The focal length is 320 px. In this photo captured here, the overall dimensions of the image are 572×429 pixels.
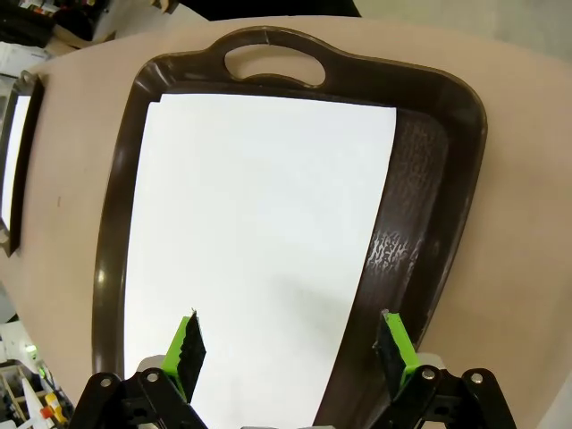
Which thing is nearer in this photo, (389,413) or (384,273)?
(389,413)

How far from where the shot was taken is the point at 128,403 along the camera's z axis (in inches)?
3.14

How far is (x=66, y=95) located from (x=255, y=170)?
0.41 metres

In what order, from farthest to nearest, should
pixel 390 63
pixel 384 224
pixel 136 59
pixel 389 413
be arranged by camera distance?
pixel 136 59 > pixel 384 224 > pixel 390 63 > pixel 389 413

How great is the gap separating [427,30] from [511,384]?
0.741 ft

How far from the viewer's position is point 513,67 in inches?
5.58

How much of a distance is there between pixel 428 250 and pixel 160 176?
0.22 m

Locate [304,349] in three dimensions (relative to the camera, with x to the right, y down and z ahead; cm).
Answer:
(1.1, 8.3, 20.1)

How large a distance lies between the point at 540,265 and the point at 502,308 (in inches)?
1.32

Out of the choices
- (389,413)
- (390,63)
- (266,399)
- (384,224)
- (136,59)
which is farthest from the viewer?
(136,59)

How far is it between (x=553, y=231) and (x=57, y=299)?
592 mm

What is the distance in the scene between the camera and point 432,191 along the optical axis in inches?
6.54

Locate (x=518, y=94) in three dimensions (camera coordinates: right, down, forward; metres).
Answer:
(0.135, -0.075, 0.143)

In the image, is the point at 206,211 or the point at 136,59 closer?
the point at 206,211

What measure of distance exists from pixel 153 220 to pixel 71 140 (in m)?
0.25

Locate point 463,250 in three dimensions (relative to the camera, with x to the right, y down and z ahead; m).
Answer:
(0.098, 0.015, 0.162)

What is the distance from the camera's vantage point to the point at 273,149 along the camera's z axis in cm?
21.1

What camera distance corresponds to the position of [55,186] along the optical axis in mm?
403

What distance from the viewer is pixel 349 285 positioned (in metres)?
0.19

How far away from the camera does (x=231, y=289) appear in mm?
229

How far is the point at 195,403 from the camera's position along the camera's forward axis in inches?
9.93

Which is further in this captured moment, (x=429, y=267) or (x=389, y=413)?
(x=429, y=267)

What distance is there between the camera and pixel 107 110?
328 millimetres
